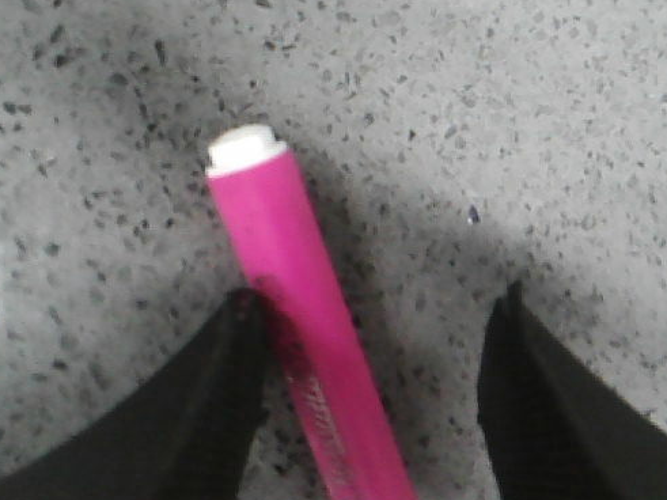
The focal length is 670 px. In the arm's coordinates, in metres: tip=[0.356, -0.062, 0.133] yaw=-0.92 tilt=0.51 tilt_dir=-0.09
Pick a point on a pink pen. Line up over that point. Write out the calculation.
Pink pen: pixel (300, 290)
Spot straight below the gripper: (358, 333)
Offset right in the image ≈ -0.012 m
Offset up in the image ≈ 0.009 m
Image right, in the arm's axes = (cos(yaw), sin(yaw)) = (cos(-0.92), sin(-0.92)) = (0.606, -0.796)
Image up, in the arm's axes = (-sin(yaw), cos(yaw)) = (0.796, 0.606)
Move = offset right * image right + offset up * image up = -0.012 * (0.606, -0.796) + 0.009 * (0.796, 0.606) = (0.000, 0.015) m
New position = tip + move = (0.356, -0.062) + (0.000, 0.015) = (0.356, -0.047) m
Distance to move = sqrt(0.000^2 + 0.015^2) = 0.015 m
Lined up before the move (within 0.02 m)? 0.015 < 0.02, so yes
